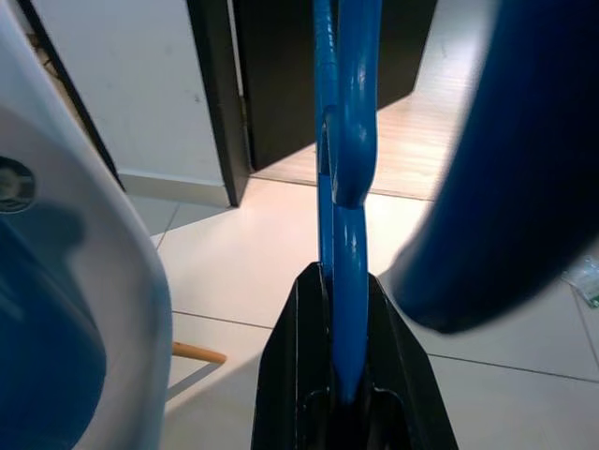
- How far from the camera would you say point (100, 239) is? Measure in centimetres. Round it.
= 40
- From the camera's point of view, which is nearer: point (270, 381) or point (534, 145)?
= point (270, 381)
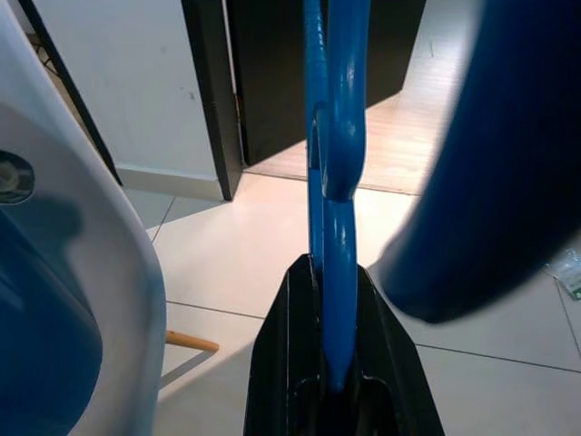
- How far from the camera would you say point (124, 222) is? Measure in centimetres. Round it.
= 42
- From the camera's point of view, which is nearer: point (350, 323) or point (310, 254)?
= point (350, 323)
